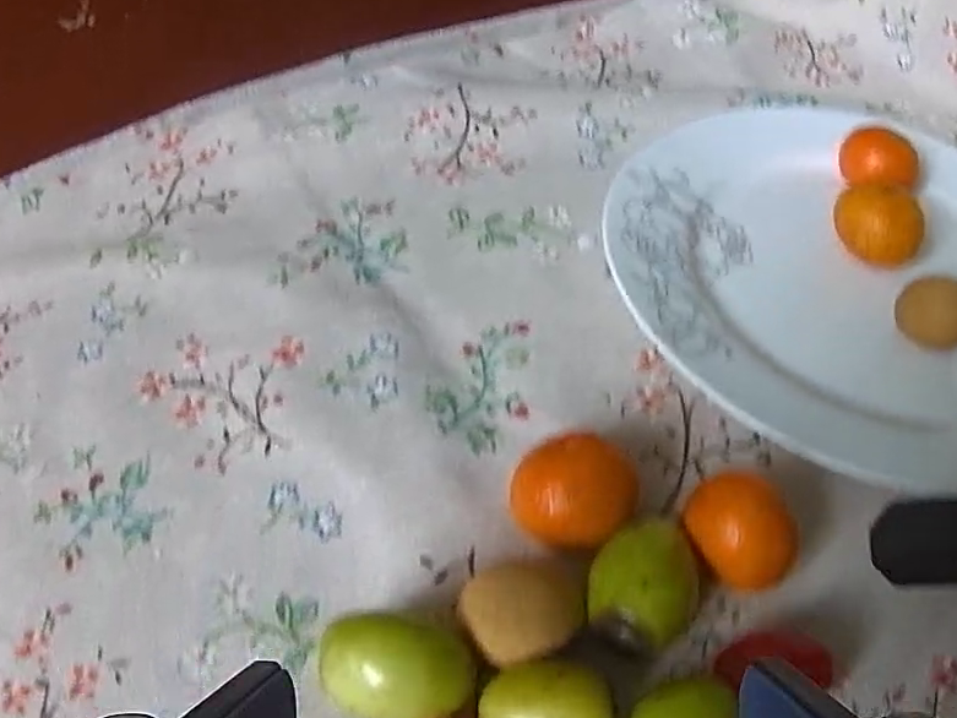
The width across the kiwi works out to 2.9 centimeters.
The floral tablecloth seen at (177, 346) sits 28.5 centimeters from the camera.
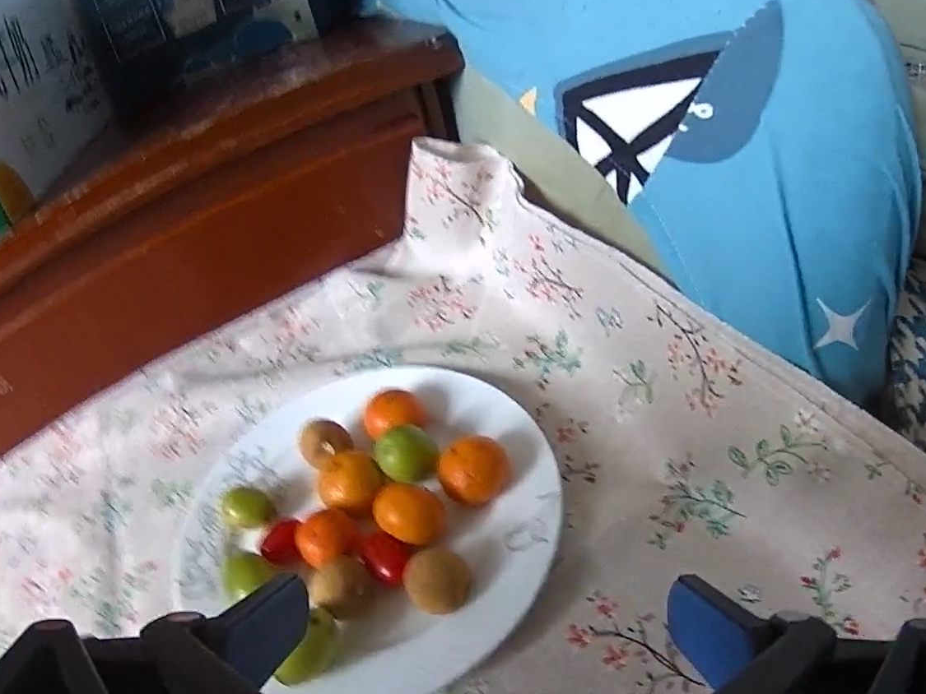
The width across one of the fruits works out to 3.5 centimeters.
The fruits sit 27.1 centimeters from the camera.
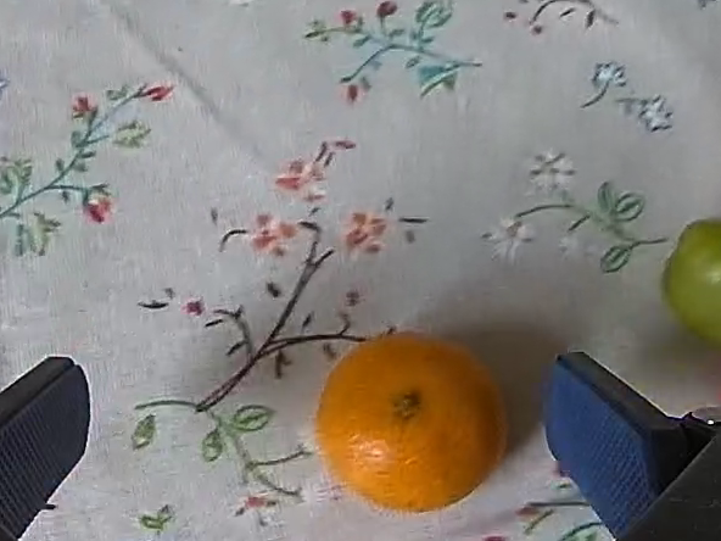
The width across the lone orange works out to 3.5 centimeters.
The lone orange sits 15.2 centimeters from the camera.
